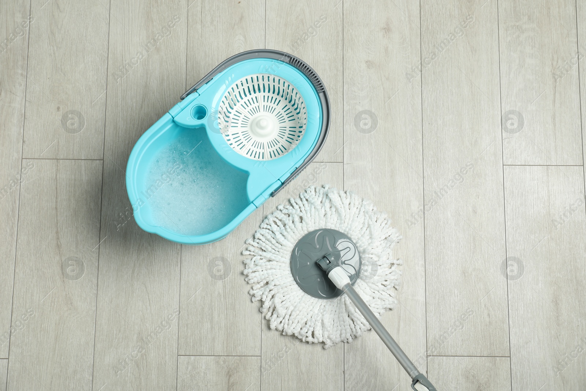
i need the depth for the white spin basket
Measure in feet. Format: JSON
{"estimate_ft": 4.0}
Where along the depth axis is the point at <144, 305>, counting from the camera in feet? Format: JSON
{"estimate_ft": 4.2}
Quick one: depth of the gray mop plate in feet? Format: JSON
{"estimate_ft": 4.1}
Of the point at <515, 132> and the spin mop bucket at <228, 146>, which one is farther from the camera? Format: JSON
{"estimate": "point at <515, 132>"}
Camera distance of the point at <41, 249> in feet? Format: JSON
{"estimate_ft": 4.2}
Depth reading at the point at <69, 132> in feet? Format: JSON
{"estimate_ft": 4.3}
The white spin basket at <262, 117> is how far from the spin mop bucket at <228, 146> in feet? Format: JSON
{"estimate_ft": 0.4}
